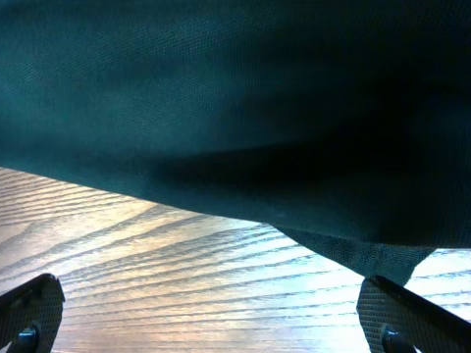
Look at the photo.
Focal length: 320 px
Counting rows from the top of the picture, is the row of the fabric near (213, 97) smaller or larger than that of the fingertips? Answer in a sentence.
The row number is smaller for the fabric near (213, 97).
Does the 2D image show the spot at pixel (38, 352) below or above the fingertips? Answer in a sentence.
In the 2D image, the spot at pixel (38, 352) is below the fingertips.
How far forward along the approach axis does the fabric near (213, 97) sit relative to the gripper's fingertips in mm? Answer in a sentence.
In the pointing direction, the distance still to close between the jaws and the fabric near (213, 97) is 58 mm.
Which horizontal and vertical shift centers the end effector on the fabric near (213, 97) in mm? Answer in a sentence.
Along its own axes, the gripper should go toward the fabric near (213, 97) by 1 mm to the right and 46 mm up.
